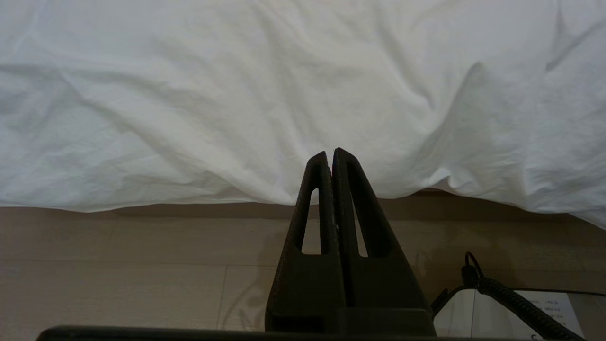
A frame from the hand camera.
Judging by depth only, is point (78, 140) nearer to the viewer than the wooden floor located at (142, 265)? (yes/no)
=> yes
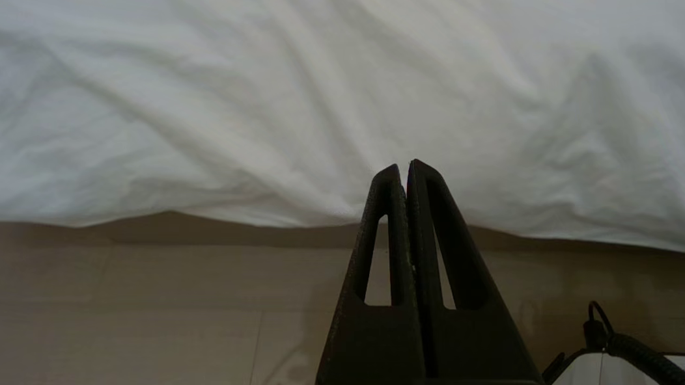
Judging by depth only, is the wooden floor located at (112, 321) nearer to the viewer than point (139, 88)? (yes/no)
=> no
